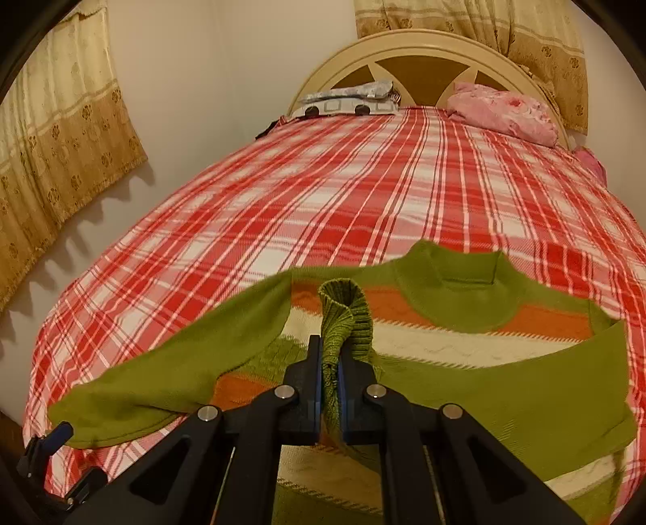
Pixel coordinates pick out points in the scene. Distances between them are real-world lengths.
For the log: distance between pixel (256, 414) and pixel (350, 374)? Tell me briefly.
=> Roughly 1.5 inches.
For the log: distance between pixel (261, 262) and pixel (269, 215)? Tell me briefly.
=> Roughly 4.5 inches.
For the log: distance between pixel (310, 108) and pixel (221, 265)? Tell me briefly.
=> Roughly 46.8 inches.
